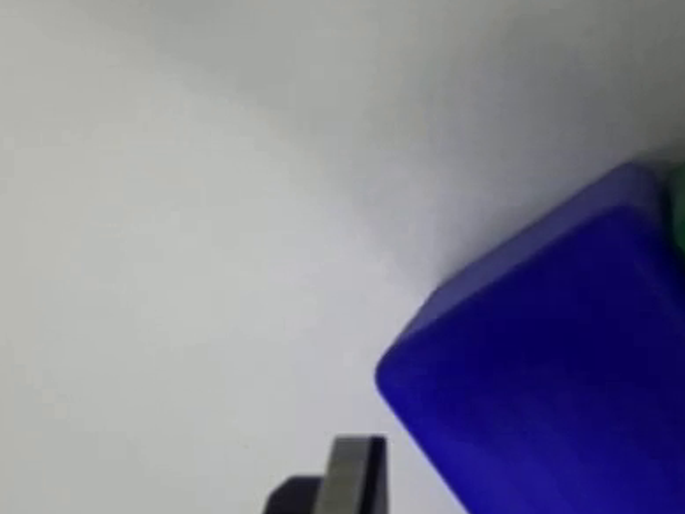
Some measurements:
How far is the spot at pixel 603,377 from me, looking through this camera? That's 17.5 centimeters.
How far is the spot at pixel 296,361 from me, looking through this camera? That's 24.2 centimeters.
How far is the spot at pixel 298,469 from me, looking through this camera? That's 24.7 centimeters.
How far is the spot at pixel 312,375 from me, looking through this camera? That's 24.1 centimeters.
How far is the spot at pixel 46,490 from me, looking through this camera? That's 26.3 centimeters.
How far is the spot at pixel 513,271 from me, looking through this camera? That's 17.7 centimeters.
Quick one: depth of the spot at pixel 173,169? Estimated at 23.9 centimeters.
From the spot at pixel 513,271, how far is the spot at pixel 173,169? Around 8.7 centimeters, point to point.
